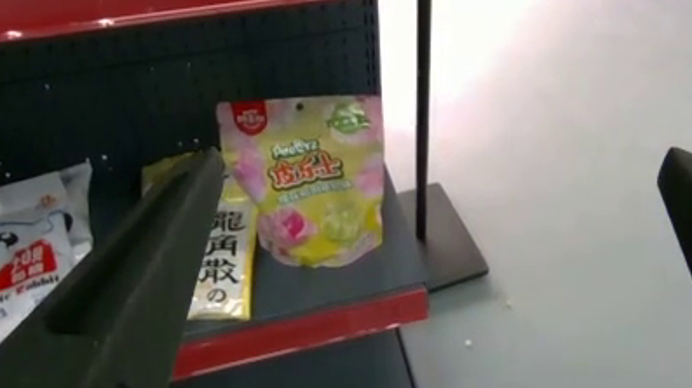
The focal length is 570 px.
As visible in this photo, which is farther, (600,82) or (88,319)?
(600,82)

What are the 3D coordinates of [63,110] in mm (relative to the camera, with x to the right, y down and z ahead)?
(-349, -104, 749)

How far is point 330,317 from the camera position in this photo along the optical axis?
2.170ft

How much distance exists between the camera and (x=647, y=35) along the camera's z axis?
75.94 inches

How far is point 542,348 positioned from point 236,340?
753 millimetres

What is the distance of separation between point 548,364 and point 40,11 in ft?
3.57

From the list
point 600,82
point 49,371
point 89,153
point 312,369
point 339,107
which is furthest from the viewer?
point 600,82

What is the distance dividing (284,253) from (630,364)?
845 mm

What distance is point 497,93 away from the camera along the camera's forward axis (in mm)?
1749

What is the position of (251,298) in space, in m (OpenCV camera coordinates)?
(-0.104, 0.119, 0.667)

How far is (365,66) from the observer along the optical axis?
78.6 centimetres

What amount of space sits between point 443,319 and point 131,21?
99.1 cm

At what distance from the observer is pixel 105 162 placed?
0.81 metres

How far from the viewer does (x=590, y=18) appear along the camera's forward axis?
199.4 cm

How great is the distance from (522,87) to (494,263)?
2.309 ft

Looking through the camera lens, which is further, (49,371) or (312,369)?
(312,369)

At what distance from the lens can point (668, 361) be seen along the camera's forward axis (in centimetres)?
114.2

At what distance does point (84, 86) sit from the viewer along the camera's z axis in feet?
2.39

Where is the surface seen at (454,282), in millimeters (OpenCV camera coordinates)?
(239, 195, 1247)

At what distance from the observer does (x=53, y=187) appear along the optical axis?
735 mm

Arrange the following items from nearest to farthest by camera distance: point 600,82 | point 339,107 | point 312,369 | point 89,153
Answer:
1. point 339,107
2. point 89,153
3. point 312,369
4. point 600,82

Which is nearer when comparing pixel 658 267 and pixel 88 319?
pixel 88 319

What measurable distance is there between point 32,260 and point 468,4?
1808mm
